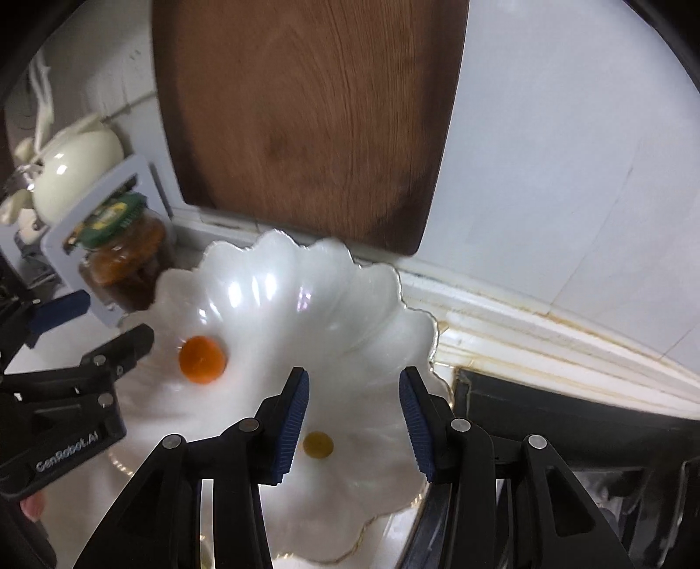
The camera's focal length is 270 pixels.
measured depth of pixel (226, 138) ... 18 cm
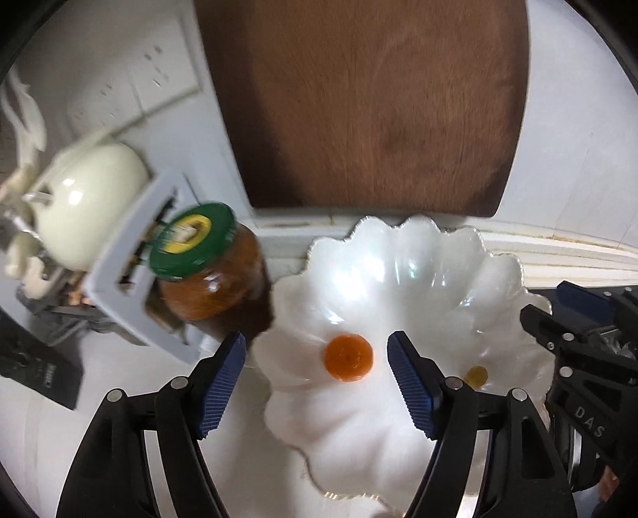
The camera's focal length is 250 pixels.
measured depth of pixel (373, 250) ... 27 cm
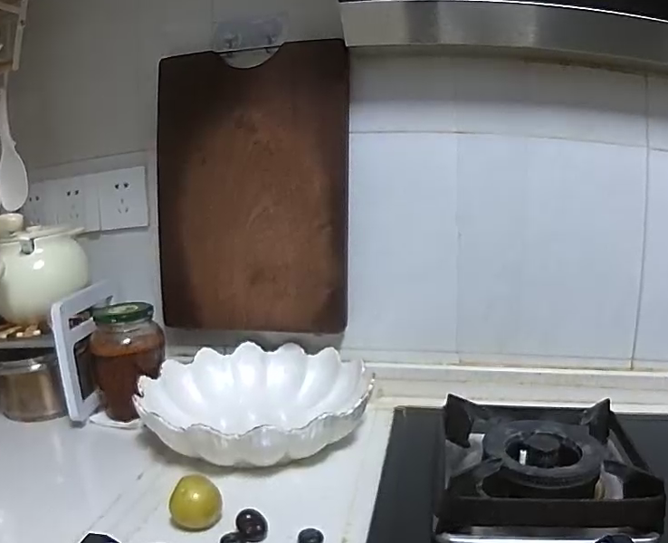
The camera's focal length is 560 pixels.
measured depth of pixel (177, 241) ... 77 cm
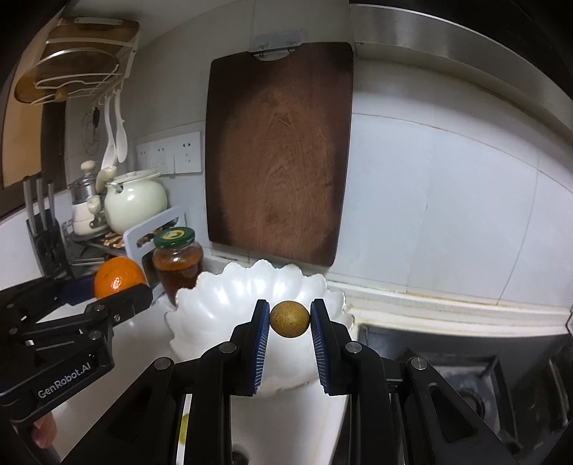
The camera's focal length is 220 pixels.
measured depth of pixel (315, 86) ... 27 cm
